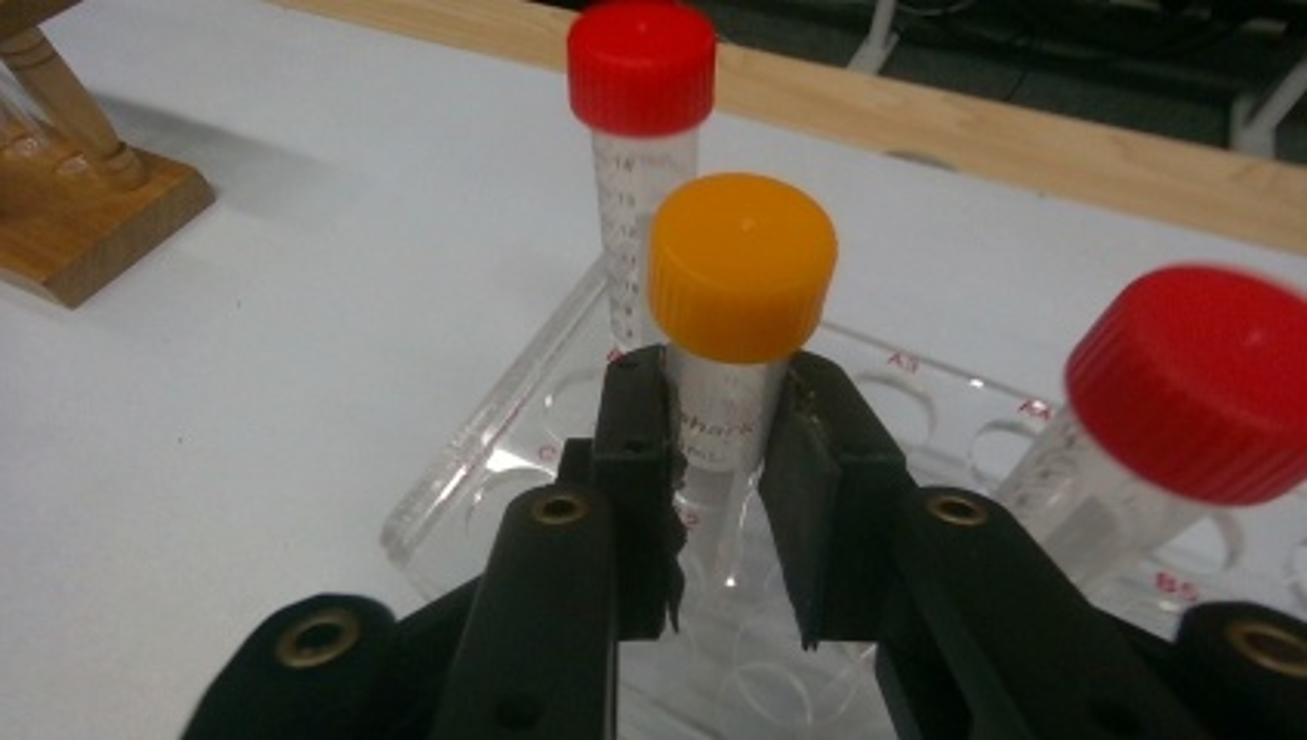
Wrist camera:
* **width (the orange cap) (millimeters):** 16
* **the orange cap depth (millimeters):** 60
